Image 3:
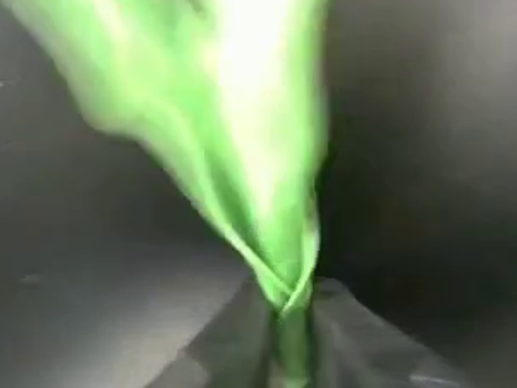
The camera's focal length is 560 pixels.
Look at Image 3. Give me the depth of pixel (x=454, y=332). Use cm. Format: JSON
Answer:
{"result_cm": 10}
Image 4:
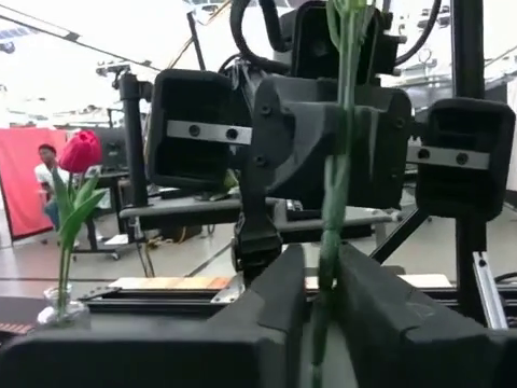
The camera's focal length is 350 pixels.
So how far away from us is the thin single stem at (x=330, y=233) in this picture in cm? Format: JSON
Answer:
{"result_cm": 10}
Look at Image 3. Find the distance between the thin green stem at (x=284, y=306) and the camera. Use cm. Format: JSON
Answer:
{"result_cm": 10}
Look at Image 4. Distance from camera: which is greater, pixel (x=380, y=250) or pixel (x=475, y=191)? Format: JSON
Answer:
{"result": "pixel (x=380, y=250)"}
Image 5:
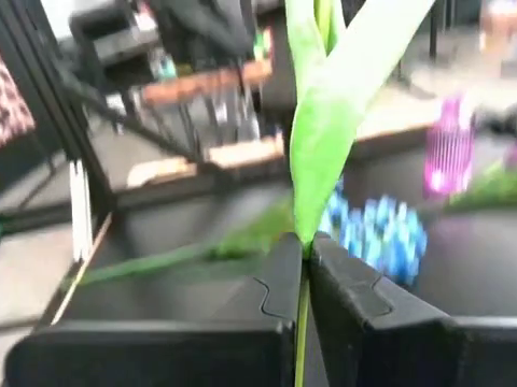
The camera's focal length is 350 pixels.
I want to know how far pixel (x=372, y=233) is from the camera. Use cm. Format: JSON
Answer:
{"result_cm": 39}
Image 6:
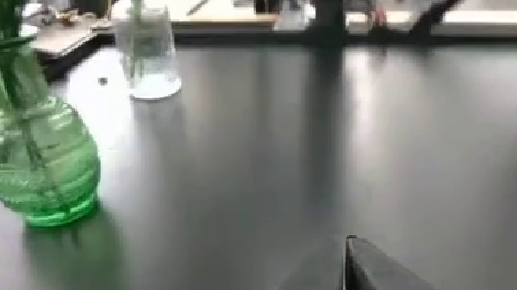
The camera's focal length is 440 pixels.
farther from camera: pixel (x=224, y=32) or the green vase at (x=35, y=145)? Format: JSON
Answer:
{"result": "pixel (x=224, y=32)"}
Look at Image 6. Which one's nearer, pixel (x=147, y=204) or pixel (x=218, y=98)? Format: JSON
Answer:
{"result": "pixel (x=147, y=204)"}
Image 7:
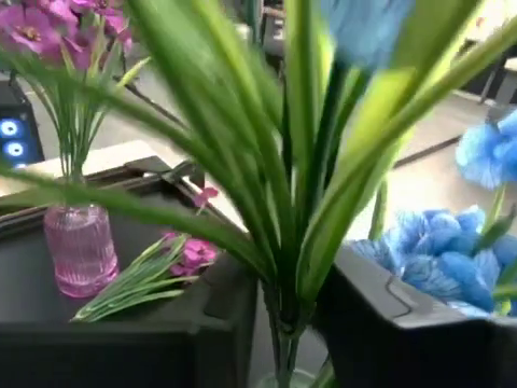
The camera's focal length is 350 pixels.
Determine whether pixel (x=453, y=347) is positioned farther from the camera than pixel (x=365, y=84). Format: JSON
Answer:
{"result": false}
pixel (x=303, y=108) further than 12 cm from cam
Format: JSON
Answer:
{"result": false}
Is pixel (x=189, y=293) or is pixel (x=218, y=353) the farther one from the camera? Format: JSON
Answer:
{"result": "pixel (x=189, y=293)"}
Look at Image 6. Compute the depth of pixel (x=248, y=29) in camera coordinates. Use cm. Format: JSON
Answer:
{"result_cm": 72}
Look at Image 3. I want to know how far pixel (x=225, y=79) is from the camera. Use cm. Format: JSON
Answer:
{"result_cm": 9}
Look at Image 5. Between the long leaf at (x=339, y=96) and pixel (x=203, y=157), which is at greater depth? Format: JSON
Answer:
{"result": "pixel (x=203, y=157)"}
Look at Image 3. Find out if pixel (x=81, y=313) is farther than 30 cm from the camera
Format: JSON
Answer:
{"result": false}
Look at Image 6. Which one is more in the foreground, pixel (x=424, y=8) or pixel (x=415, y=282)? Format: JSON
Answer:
{"result": "pixel (x=415, y=282)"}
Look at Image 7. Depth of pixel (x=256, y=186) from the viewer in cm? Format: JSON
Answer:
{"result_cm": 8}
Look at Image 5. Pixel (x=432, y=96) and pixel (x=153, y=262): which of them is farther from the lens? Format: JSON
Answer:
{"result": "pixel (x=432, y=96)"}
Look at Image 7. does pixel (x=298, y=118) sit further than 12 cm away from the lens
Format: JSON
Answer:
{"result": false}
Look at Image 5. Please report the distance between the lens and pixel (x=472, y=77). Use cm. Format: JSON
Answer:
{"result_cm": 339}
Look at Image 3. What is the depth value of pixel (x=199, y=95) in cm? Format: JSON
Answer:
{"result_cm": 10}
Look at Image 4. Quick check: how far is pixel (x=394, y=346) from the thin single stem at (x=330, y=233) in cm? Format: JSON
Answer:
{"result_cm": 4}
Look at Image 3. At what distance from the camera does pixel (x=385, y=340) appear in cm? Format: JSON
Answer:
{"result_cm": 8}
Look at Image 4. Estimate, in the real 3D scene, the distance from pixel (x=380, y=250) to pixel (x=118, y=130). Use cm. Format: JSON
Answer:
{"result_cm": 408}
